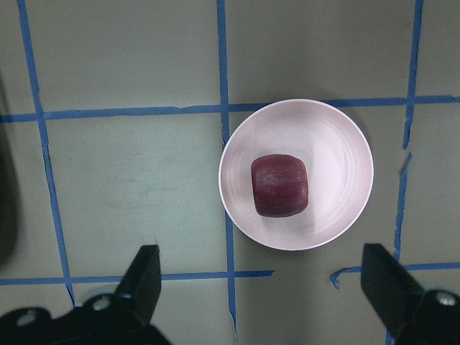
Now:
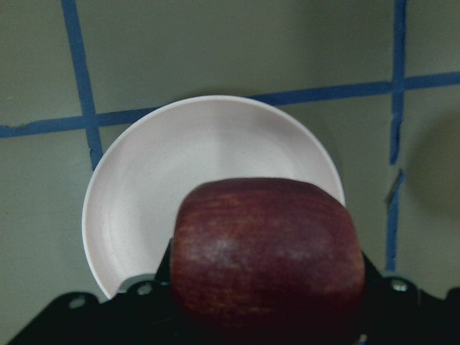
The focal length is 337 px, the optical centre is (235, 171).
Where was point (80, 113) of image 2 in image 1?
[219, 103]
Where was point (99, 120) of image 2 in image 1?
[229, 108]
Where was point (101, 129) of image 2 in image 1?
[230, 113]
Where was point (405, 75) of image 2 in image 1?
[415, 95]
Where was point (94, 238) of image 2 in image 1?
[222, 177]
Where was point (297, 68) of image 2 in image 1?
[350, 86]
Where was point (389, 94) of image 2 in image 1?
[405, 105]
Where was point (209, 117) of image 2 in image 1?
[297, 111]
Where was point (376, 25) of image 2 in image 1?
[401, 63]
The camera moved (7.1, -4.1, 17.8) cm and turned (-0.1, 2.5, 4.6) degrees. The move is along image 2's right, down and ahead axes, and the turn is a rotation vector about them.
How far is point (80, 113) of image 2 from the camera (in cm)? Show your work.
Same point in image 1: (219, 103)
Lens distortion: small
Corrected for the turn = (219, 103) rotated by (0.1, -2.5, -4.6) degrees = (199, 104)
Shift in x = 199 − 80 = 119 px
Pixels from centre = 199 − 235 = -36 px
Depth = (focal length × move right − pixels from centre × move ahead) ÷ shift = (337 × 7.1 − (-36) × 17.8) ÷ 119 = (2392.7 − (-640.8)) ÷ 119 = 3033.5 ÷ 119 = 25.5 cm
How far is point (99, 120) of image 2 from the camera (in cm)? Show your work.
Same point in image 1: (229, 108)
Lens distortion: small
Corrected for the turn = (229, 108) rotated by (0.1, -2.5, -4.6) degrees = (209, 109)
Shift in x = 209 − 99 = 110 px
Pixels from centre = 209 − 235 = -26 px
Depth = (focal length × move right − pixels from centre × move ahead) ÷ shift = (337 × 7.1 − (-26) × 17.8) ÷ 110 = (2392.7 − (-462.8)) ÷ 110 = 2855.5 ÷ 110 = 26.0 cm
